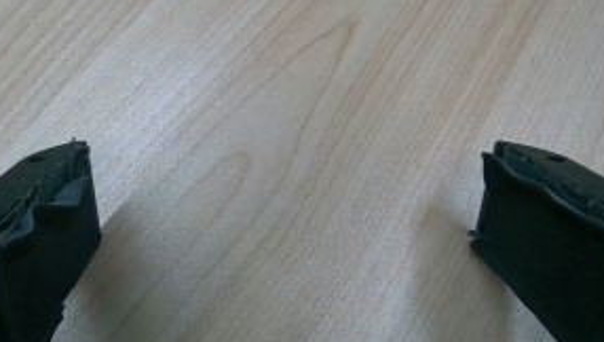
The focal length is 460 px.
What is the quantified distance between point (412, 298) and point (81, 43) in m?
0.102

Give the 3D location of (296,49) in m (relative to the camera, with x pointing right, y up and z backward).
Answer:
(-0.002, 0.032, -0.121)

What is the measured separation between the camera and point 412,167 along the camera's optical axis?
0.109 m

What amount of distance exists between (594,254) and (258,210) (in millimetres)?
61

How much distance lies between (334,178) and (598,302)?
0.053m

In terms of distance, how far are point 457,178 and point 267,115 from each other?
4.7 cm

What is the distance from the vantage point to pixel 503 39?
0.129 meters

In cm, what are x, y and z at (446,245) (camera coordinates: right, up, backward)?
(3.1, -1.6, -10.2)

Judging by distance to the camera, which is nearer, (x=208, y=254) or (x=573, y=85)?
(x=208, y=254)

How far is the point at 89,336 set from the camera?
8.6 centimetres

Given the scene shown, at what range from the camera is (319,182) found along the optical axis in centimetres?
10.6

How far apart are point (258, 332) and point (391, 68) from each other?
7.3 centimetres

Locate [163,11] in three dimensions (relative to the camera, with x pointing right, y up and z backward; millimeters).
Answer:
(-38, 44, -122)

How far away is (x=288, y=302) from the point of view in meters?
0.093

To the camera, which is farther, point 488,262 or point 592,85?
point 592,85

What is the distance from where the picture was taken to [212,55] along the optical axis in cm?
11.8

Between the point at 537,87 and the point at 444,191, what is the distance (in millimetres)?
40

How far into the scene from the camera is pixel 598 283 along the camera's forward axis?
0.071 m

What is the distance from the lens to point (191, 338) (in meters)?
0.088

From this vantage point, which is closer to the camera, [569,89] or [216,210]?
[216,210]

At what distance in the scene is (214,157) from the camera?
0.347 ft
